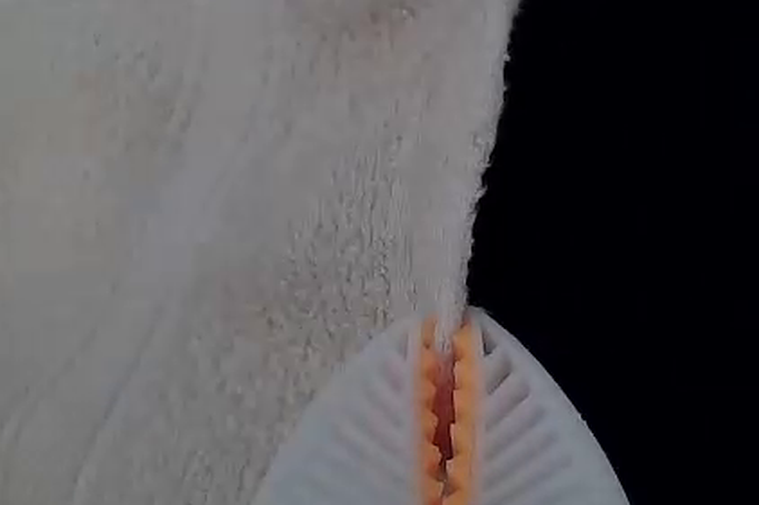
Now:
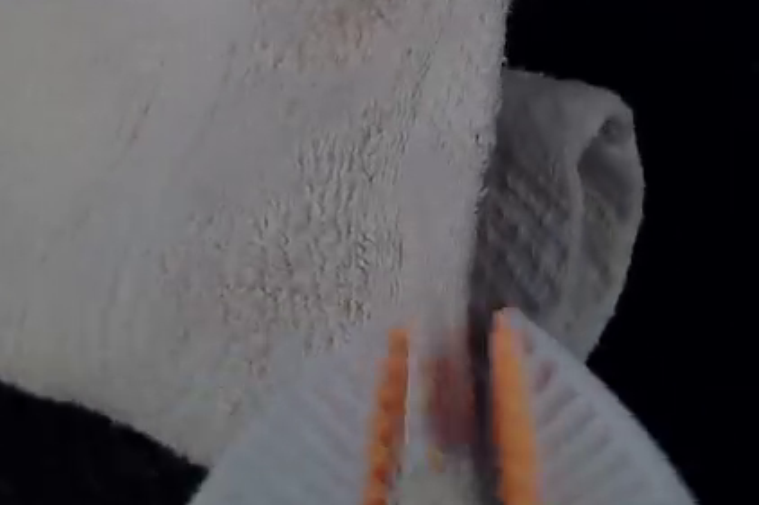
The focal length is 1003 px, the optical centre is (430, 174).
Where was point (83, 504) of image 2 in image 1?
out of view
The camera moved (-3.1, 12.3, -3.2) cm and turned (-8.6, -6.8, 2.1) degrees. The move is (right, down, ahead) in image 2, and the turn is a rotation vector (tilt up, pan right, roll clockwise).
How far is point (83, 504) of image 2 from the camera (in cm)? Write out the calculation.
In image 1: out of view, so can't triangulate
Depth ≈ 20.4 cm
